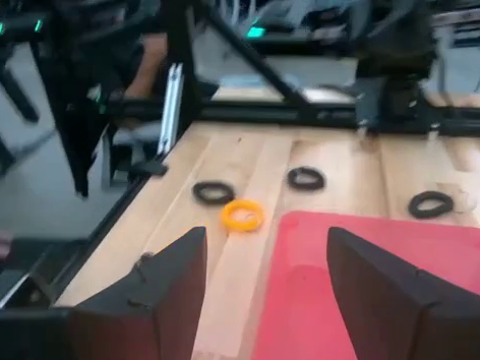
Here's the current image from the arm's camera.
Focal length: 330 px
The in-plane displacement between the gripper axis and the red tray at (463,254) amounts to 8 inches to the right and 4 inches down.
Compared with the fingertips, the black spring keychain at (307,173) sits off to the side by 3 inches to the right.
Along where the gripper points, the separation between its tips and the red tray at (463,254) is 6 inches.
Measured along the approach axis, the fingertips are short of the black spring keychain at (307,173) by 14 inches.
